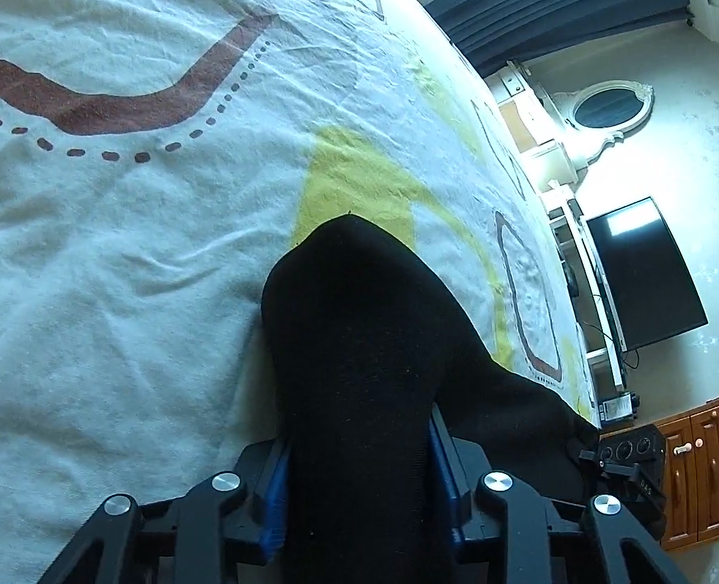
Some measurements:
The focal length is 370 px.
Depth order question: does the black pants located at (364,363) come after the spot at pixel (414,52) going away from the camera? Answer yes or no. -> no
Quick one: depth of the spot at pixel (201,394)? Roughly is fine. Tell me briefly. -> The camera is separated from the spot at pixel (201,394) by 9 cm.
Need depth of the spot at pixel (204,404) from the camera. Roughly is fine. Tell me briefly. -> The z-distance from the camera to the spot at pixel (204,404) is 9 cm.
